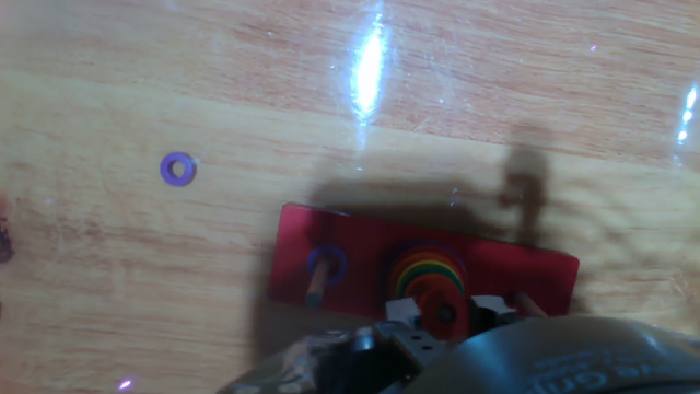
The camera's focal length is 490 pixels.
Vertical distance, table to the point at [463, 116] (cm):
0.0
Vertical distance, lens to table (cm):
29.7
